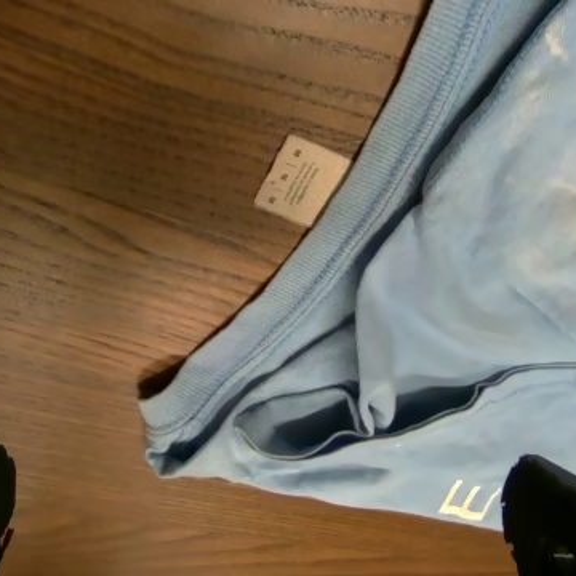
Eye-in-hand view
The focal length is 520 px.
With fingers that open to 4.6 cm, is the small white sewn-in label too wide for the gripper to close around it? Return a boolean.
False

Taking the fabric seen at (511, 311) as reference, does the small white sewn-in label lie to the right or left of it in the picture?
Left.

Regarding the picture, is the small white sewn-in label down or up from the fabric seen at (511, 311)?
Up.

